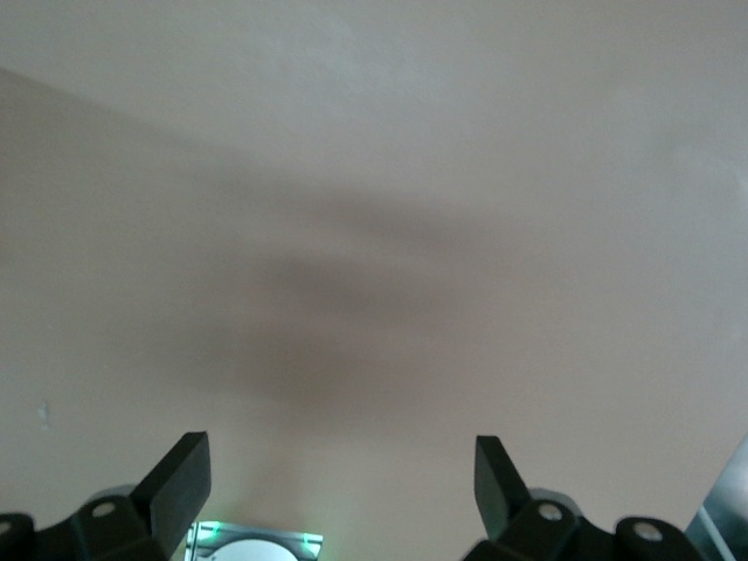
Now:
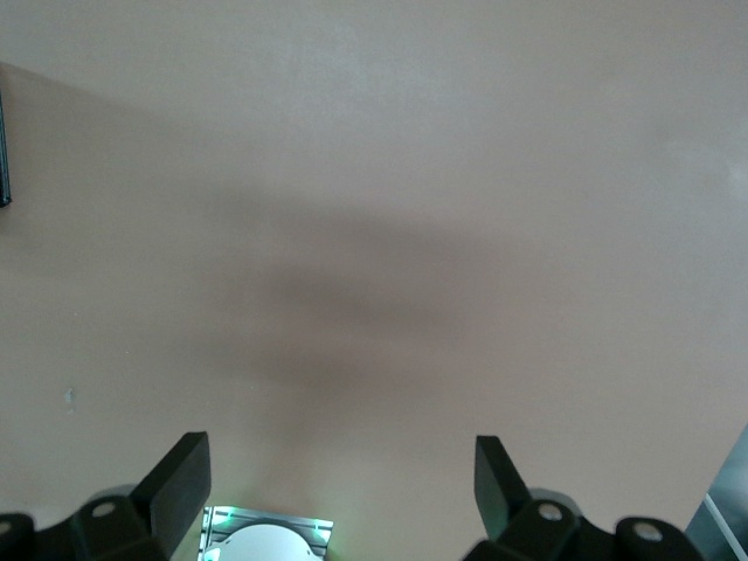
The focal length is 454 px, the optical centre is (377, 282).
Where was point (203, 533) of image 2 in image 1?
[188, 548]
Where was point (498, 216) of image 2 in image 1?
[499, 226]
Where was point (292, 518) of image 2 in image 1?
[281, 532]
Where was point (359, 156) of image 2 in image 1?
[353, 161]
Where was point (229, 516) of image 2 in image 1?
[215, 531]
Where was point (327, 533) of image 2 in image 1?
[317, 547]
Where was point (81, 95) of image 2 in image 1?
[50, 91]
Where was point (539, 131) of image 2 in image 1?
[544, 137]
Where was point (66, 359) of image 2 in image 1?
[40, 372]
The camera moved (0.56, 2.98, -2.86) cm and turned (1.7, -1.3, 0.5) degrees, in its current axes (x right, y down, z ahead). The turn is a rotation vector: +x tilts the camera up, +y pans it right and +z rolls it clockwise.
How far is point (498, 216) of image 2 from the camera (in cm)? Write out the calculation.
Same point in image 1: (499, 226)
Lens distortion: small
With the camera's turn undone = (499, 226) rotated by (-1.7, 1.3, -0.5) degrees = (509, 238)
Shift in y = 238 − 216 = 22 px
Pixels from centre = 238 − 282 = -44 px
Depth = (focal length × move down − pixels from centre × move ahead) ÷ shift = (454 × 2.98 − (-44) × (-2.86)) ÷ 22 = (1352.92 − 125.84) ÷ 22 = 1227.08 ÷ 22 = 55.8 cm
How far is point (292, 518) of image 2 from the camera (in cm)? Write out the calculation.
Same point in image 1: (281, 532)
Lens distortion: small
With the camera's turn undone = (281, 532) rotated by (-1.7, 1.3, -0.5) degrees = (292, 549)
Shift in y = 549 − 518 = 31 px
Pixels from centre = 549 − 282 = 267 px
Depth = (focal length × move down − pixels from centre × move ahead) ÷ shift = (454 × 2.98 − 267 × (-2.86)) ÷ 31 = (1352.92 − (-763.62)) ÷ 31 = 2116.54 ÷ 31 = 68.3 cm
